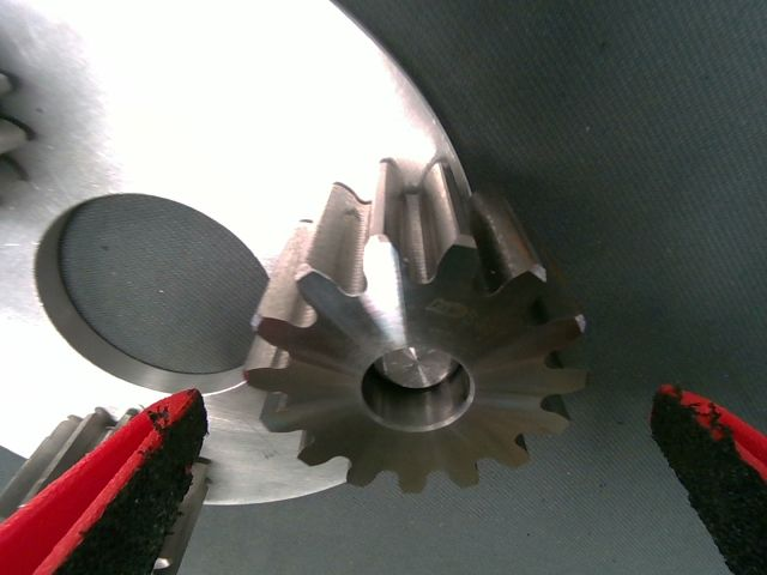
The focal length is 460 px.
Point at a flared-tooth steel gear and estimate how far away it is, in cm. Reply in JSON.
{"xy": [403, 346], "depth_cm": 6.6}
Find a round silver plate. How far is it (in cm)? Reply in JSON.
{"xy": [230, 110], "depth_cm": 7.7}
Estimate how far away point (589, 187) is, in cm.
9.3
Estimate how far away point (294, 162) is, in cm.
8.2
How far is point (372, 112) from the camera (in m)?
0.078
